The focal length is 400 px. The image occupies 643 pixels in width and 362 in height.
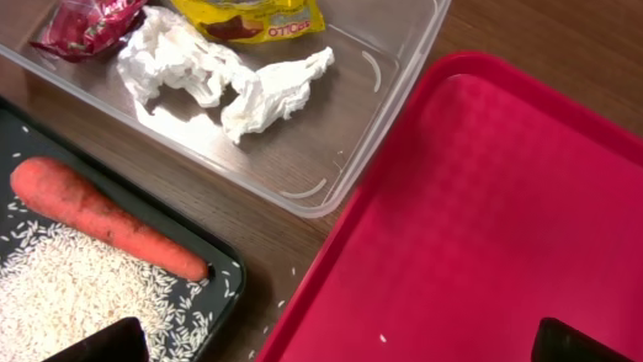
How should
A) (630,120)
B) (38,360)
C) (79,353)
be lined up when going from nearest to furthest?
1. (79,353)
2. (38,360)
3. (630,120)

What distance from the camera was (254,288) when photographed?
0.305 metres

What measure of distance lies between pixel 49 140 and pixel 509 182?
375 mm

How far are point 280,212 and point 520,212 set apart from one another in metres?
0.197

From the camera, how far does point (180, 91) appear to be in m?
0.341

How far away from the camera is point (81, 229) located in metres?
0.291

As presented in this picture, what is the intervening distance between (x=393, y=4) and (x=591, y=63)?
8.13 inches

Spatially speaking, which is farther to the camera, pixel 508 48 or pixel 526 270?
pixel 508 48

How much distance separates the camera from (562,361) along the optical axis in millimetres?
79

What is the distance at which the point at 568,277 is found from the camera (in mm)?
308

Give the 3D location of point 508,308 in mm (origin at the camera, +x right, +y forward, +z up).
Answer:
(147, 302, -100)

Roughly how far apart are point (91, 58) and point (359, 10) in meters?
0.225

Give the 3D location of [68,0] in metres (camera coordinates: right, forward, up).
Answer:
(-0.202, 0.335, 0.144)

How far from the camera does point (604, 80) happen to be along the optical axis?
354 mm

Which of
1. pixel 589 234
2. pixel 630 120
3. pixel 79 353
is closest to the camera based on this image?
pixel 79 353

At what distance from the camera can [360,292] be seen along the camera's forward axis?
11.97 inches

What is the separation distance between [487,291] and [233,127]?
23.6 cm

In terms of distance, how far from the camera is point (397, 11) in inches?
11.90

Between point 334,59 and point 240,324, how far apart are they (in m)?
0.231

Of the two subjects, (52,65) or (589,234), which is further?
(52,65)

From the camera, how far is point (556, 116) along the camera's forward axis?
0.338 metres

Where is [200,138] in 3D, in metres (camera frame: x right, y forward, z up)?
(-0.098, 0.333, 0.034)

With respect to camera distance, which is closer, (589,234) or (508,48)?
(589,234)
